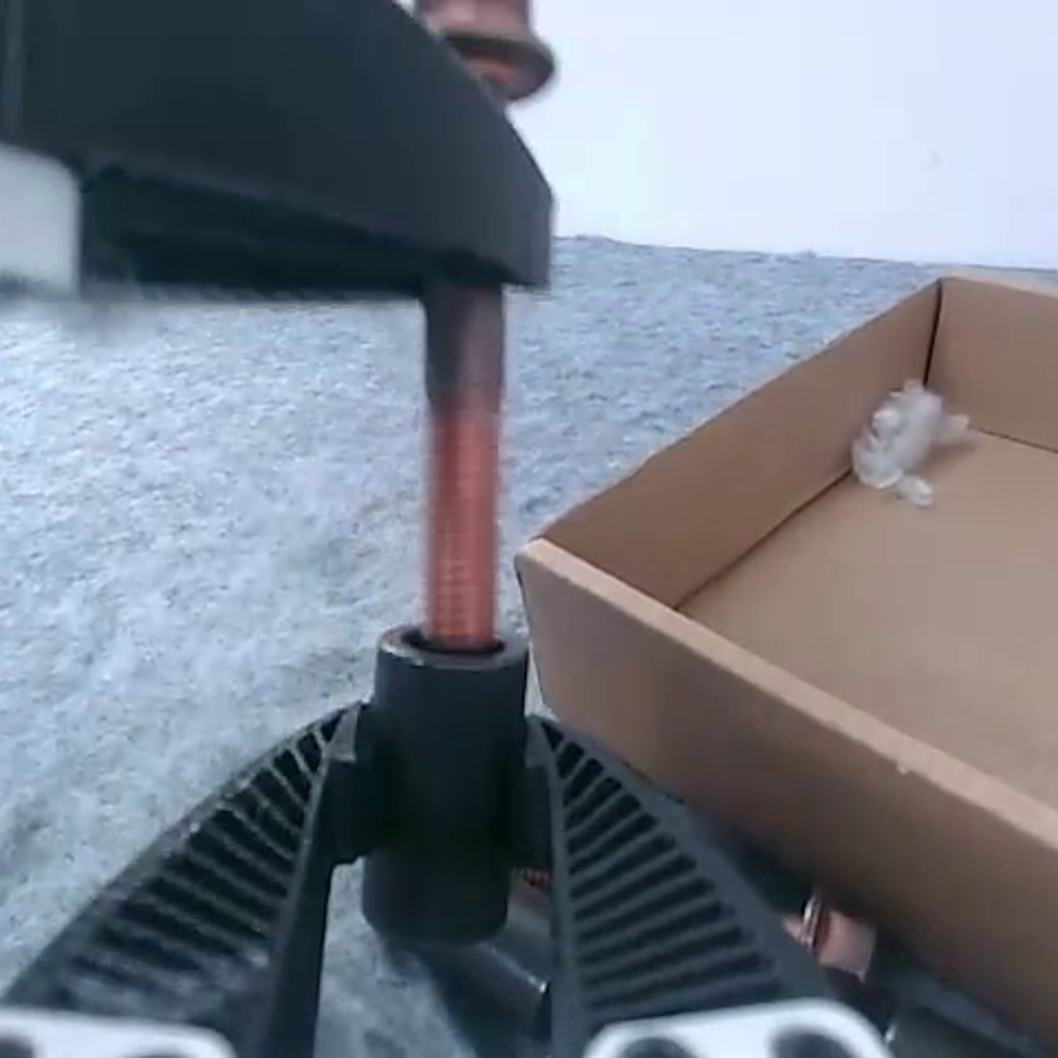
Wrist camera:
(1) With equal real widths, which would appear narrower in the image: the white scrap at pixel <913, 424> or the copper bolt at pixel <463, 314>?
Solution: the white scrap
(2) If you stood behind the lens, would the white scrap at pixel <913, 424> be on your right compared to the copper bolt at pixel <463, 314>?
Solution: yes
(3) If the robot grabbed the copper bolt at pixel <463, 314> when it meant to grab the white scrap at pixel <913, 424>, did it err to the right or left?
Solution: left
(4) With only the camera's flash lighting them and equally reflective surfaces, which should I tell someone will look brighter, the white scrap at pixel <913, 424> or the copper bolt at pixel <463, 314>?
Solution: the copper bolt
